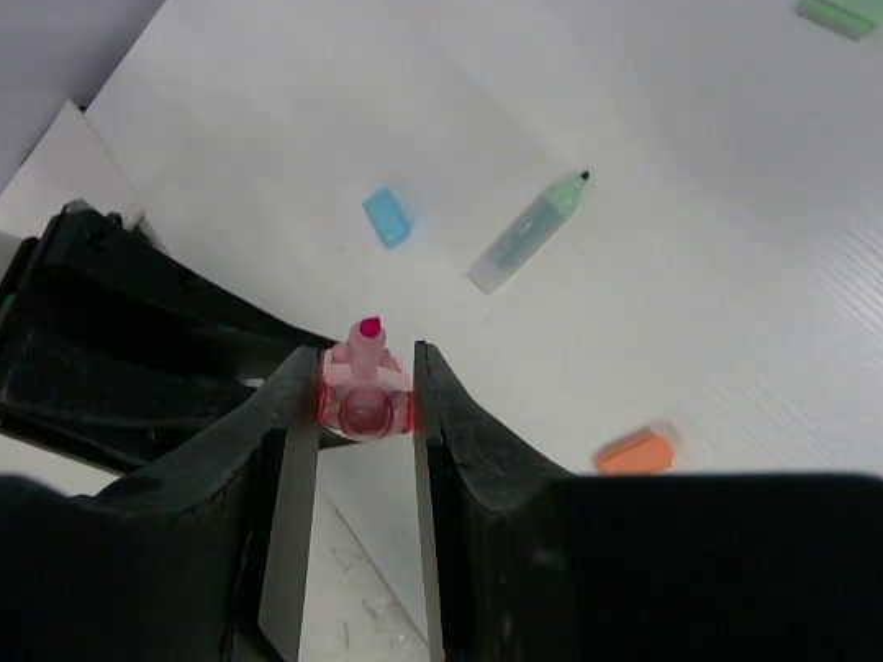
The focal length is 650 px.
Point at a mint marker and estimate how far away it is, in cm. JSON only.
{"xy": [554, 207], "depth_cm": 42.8}
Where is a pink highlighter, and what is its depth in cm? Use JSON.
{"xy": [364, 400], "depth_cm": 14.6}
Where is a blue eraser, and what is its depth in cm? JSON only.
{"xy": [382, 207], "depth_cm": 48.8}
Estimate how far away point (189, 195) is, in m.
0.59
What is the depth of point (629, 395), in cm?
40.1
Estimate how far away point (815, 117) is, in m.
0.37
